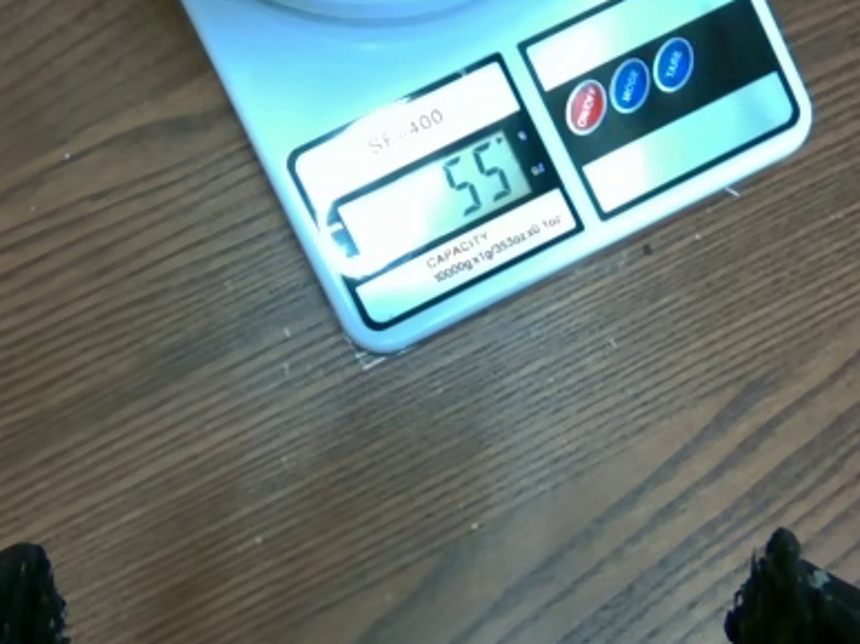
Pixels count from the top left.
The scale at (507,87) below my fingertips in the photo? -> No.
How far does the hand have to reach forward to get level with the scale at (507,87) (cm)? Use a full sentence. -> Looking down the gripper's axis, the fingertips are behind the scale at (507,87) by 14.3cm.
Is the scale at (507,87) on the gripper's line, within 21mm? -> no
